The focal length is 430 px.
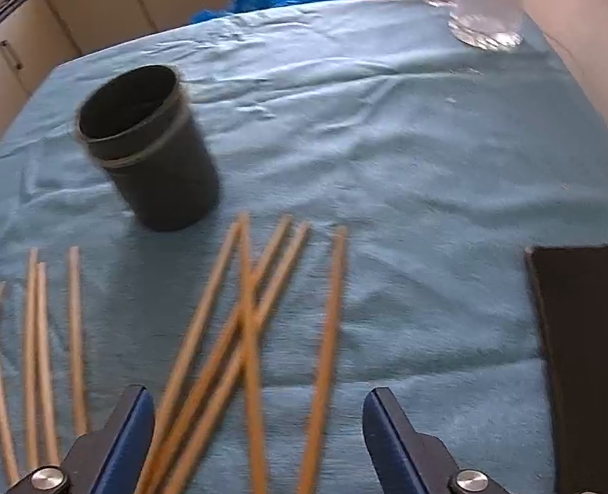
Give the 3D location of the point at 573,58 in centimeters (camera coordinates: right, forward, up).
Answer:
(43.9, 54.7, 30.8)

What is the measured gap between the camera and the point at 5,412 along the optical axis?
0.24 meters

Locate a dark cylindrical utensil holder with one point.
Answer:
[152, 147]

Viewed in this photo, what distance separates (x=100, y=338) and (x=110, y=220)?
11.0 cm

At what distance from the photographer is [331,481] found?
194 millimetres

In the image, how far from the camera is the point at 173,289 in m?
0.28

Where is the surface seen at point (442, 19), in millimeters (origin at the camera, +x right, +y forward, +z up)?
(171, 447, 273)

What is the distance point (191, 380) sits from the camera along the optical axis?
0.24 meters

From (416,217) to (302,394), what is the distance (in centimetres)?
13.8

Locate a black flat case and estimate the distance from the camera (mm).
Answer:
(599, 366), 194 mm

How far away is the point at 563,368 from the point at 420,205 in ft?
0.47

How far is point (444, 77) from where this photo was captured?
1.218ft

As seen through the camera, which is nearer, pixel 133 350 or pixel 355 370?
pixel 355 370

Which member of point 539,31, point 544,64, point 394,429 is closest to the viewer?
point 394,429

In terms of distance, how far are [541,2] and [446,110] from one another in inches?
20.64

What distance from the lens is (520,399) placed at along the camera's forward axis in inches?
7.91

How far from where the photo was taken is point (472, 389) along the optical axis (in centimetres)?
21.0

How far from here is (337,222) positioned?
0.958 ft

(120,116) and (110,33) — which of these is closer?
(120,116)
